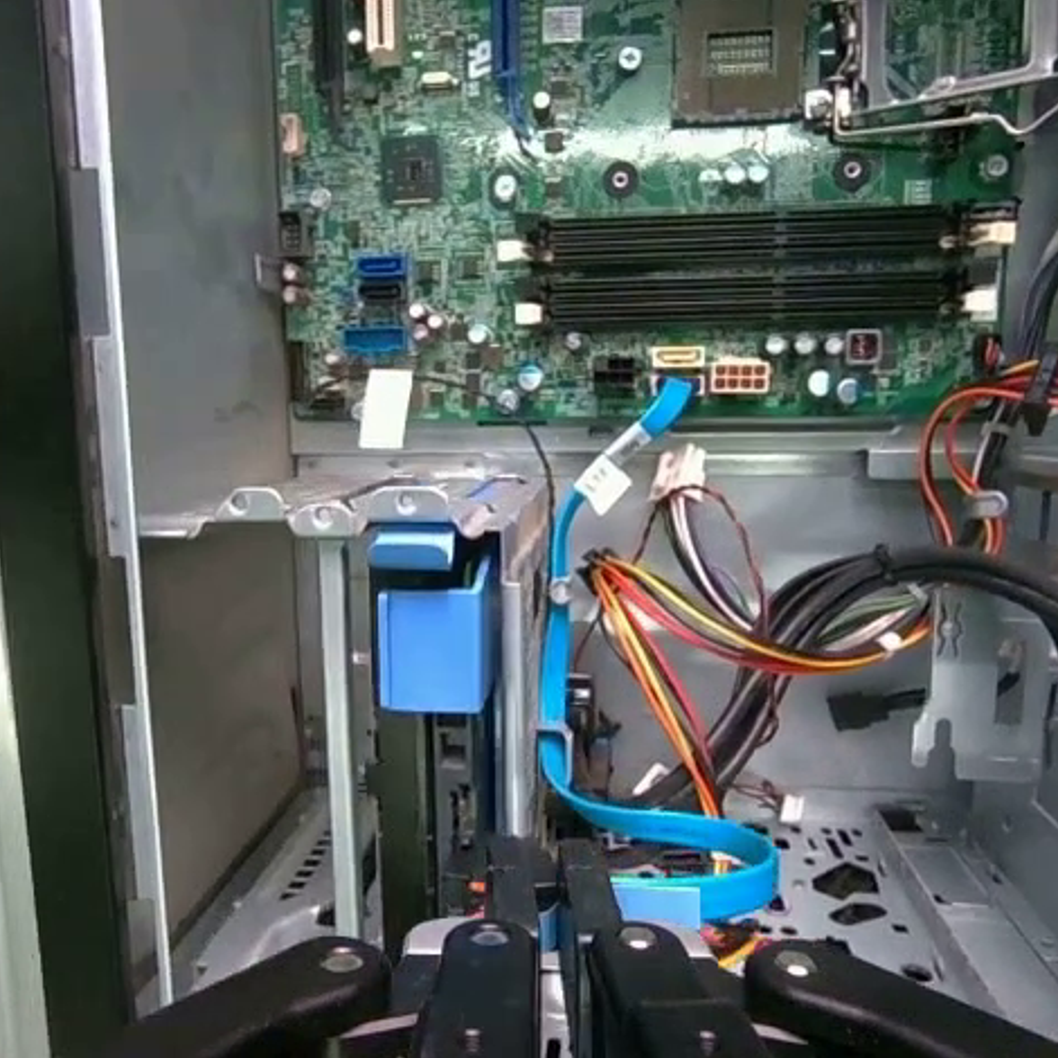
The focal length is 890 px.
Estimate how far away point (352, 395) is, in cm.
32.3
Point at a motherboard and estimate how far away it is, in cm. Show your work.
Location: (566, 194)
Edge pixels: (282, 202), (1011, 202)
Apparent size = 1011 - 282 = 729 px
Real size ≈ 24.1 cm
Distance = focal length · real size / apparent size = 890 · 24.1 / 729 = 29.4 cm
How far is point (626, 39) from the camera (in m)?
0.294
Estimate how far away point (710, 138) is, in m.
0.295
